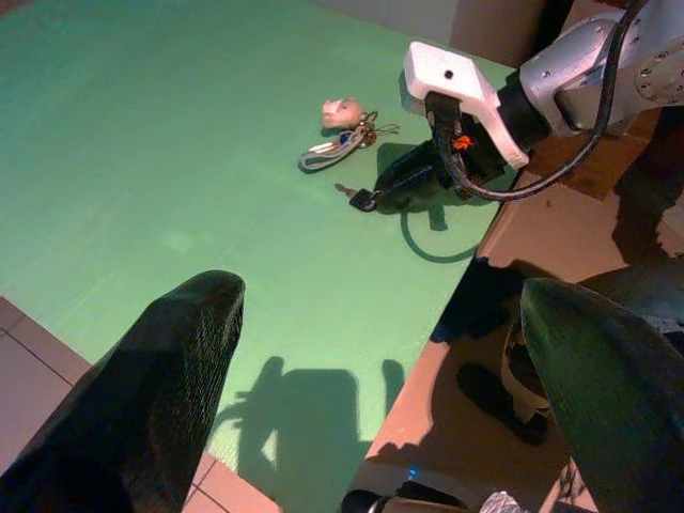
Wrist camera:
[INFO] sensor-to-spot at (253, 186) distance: 37.4 centimetres
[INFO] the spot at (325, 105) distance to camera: 39.4 centimetres
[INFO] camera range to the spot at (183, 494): 7.4 centimetres
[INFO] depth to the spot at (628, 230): 94.6 centimetres
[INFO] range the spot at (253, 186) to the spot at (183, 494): 32.2 centimetres
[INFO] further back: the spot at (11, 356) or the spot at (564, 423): The spot at (11, 356)
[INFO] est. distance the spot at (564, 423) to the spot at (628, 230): 104.9 centimetres
